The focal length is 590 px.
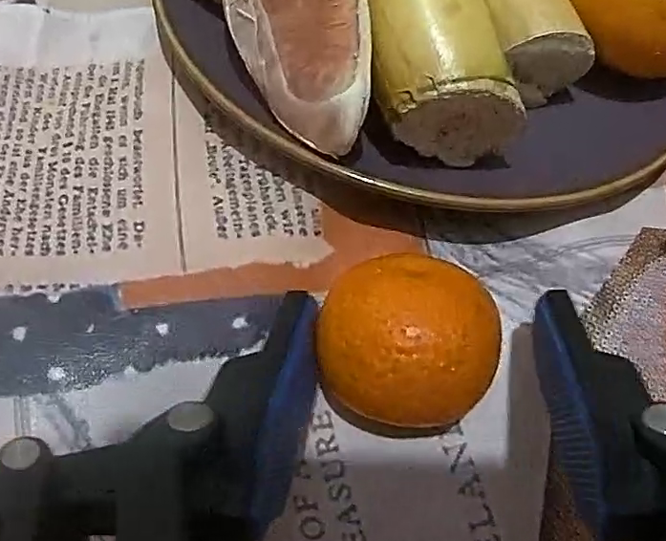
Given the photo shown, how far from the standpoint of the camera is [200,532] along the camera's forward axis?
0.072m

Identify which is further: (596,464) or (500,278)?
(500,278)

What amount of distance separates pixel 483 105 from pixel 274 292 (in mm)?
64

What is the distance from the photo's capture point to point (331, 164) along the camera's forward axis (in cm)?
13.4

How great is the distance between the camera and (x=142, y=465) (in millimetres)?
76

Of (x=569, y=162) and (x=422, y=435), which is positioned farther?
(x=569, y=162)

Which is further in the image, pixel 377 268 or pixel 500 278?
pixel 500 278

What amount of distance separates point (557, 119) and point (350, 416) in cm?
10.6

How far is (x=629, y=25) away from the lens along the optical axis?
14.1 cm

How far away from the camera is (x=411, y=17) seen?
12.3 cm

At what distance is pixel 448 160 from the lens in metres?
0.144

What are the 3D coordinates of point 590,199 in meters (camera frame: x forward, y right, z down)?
(0.138, 0.065, -0.017)

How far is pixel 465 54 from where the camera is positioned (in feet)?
0.402

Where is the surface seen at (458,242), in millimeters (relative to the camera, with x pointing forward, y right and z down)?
(147, 32, -7)

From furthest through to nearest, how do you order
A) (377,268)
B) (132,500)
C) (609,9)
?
(609,9), (377,268), (132,500)

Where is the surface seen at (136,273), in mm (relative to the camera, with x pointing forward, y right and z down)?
(131, -46, 2)

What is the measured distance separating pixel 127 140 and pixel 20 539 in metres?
0.110

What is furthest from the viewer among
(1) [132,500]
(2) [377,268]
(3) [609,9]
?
(3) [609,9]

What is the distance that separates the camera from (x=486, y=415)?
0.125 metres

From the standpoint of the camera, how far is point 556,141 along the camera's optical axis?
0.156m

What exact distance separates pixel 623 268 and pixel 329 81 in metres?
0.089

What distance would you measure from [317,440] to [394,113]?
0.074 meters

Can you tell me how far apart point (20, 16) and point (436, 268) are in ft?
0.487
